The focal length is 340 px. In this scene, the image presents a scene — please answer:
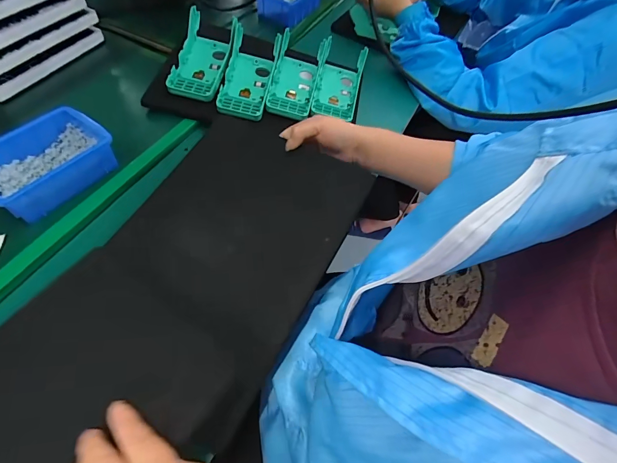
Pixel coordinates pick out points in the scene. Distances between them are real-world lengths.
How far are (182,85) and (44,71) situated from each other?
237 mm

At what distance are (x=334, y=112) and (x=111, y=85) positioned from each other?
386 millimetres

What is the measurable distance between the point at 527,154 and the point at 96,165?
18.88 inches

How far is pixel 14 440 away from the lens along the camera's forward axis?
273 mm

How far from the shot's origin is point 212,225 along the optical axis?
40.3 cm

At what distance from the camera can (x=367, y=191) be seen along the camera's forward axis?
42.3 cm

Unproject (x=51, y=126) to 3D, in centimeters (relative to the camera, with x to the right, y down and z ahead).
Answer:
(-34.2, -14.0, 45.4)

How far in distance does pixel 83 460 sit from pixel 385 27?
2.861 ft

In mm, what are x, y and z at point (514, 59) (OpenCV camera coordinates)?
(360, -301, 594)

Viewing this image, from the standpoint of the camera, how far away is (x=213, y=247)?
38.8cm

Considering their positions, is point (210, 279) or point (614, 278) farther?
point (210, 279)

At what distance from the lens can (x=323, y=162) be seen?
0.452m

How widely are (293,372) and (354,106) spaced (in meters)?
0.446

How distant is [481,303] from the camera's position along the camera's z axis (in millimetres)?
234

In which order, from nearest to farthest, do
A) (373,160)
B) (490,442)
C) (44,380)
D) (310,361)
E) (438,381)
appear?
(490,442)
(438,381)
(44,380)
(310,361)
(373,160)

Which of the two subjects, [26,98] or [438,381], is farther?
[26,98]

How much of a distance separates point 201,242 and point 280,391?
18.7 cm

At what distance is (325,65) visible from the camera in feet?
2.099

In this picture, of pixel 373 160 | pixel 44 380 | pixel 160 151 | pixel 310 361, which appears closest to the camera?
pixel 44 380

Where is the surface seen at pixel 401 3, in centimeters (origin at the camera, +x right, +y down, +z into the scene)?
(18.9, -46.3, 68.9)

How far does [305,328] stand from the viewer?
417mm

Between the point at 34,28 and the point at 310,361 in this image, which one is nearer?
the point at 310,361

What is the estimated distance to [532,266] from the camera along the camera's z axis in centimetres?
20.0
